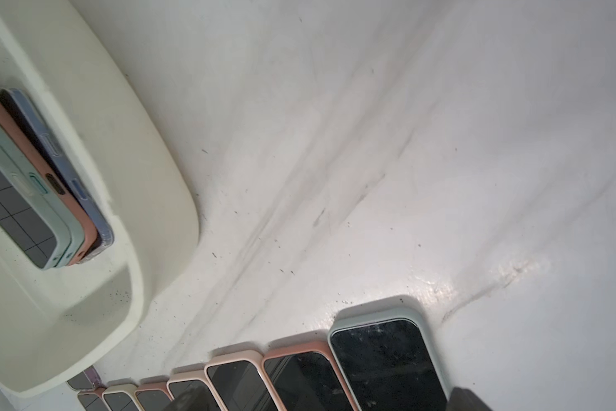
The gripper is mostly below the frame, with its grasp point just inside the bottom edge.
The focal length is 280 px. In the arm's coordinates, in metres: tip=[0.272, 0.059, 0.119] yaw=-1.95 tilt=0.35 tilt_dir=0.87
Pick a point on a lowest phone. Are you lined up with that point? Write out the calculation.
Lowest phone: pixel (378, 345)
Spot straight below the gripper: (383, 269)
Gap right in the picture ~ 0.002 m
Gap up in the picture ~ -0.053 m
Picture right, in the arm's axes = (cos(yaw), sin(yaw)) = (cos(-1.95), sin(-1.95)) = (-0.370, -0.929)
Picture up, in the arm's axes = (-sin(yaw), cos(yaw)) = (0.929, -0.370)
Move = gap right * picture right + gap up * picture up = 0.002 * (-0.370, -0.929) + (-0.053) * (0.929, -0.370) = (-0.050, 0.018) m
Target = tip + move = (0.272, 0.059) + (-0.050, 0.018) = (0.222, 0.077) m
Distance to move = sqrt((-0.050)**2 + 0.018**2) = 0.053 m
Lined up (within 0.02 m)? 0.053 >= 0.02, so no
